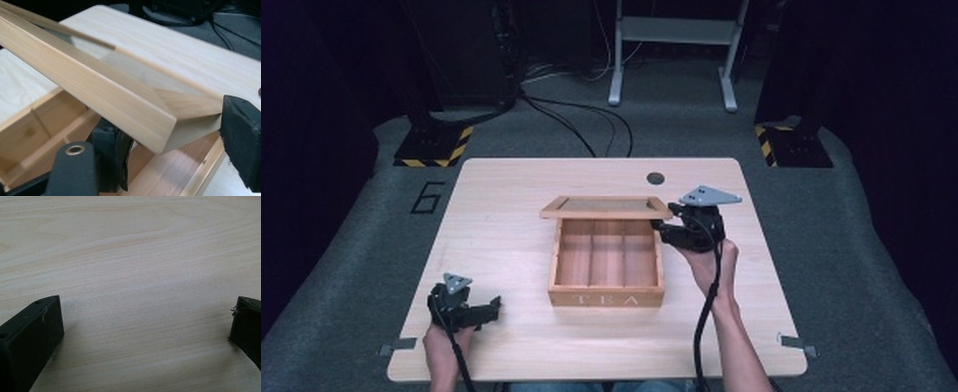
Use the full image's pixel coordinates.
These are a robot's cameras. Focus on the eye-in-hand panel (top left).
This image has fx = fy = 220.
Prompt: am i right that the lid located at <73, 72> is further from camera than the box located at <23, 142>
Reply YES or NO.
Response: NO.

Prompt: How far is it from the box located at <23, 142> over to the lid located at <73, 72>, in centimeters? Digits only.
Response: 25.9

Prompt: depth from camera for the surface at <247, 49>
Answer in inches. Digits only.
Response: 58.2

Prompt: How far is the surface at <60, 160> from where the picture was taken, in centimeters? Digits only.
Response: 6.4

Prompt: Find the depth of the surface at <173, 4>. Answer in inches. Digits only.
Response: 68.6

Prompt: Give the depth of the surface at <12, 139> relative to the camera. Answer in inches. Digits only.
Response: 11.4

